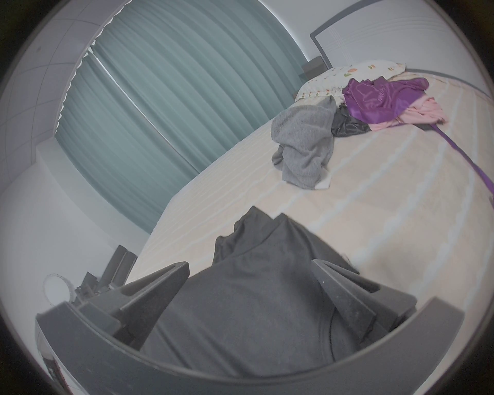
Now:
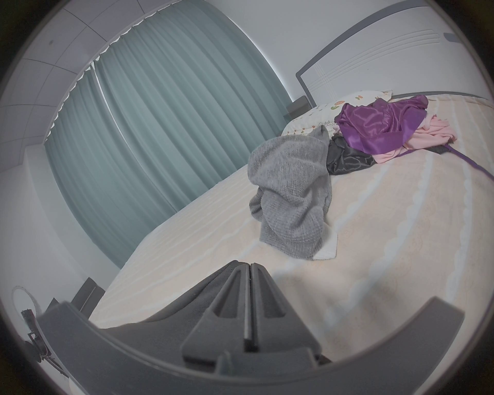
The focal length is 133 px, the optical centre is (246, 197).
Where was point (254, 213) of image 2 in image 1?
[276, 164]
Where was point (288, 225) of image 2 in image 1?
[300, 166]
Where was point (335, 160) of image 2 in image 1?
[339, 126]
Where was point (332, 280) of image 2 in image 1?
[325, 199]
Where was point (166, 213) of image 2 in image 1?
[188, 176]
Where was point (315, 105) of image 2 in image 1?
[331, 66]
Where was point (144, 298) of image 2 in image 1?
[190, 237]
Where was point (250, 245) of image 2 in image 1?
[275, 185]
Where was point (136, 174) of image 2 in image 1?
[156, 143]
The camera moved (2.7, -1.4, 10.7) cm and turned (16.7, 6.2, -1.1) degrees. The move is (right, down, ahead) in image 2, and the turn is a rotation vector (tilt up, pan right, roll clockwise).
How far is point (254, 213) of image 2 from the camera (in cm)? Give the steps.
Same point in image 1: (276, 164)
Lens distortion: small
Without the rotation = (276, 164) rotated by (-16.7, -6.2, 1.1) degrees = (261, 204)
Shift in y = 204 - 213 = -9 px, too small to triangulate
Estimated depth ≈ 28.5 cm
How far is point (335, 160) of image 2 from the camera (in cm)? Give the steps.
Same point in image 1: (339, 126)
Lens distortion: too large to triangulate
Estimated depth ≈ 24.0 cm
